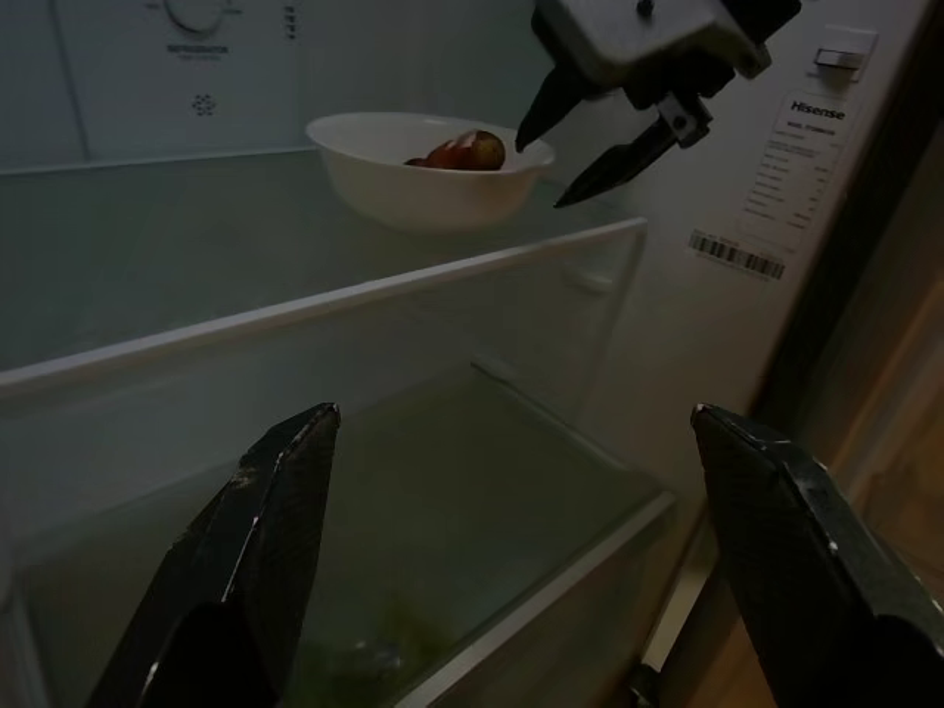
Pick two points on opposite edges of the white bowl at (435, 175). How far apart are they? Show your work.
Physical span ≈ 12.3 cm
Opposite edges: (325, 162), (531, 187)
Span in pixels = √((531 − 325)² + (187 − 162)²) = 208 px
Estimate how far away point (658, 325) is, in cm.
47.3
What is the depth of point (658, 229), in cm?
44.6
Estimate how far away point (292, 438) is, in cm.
8.8
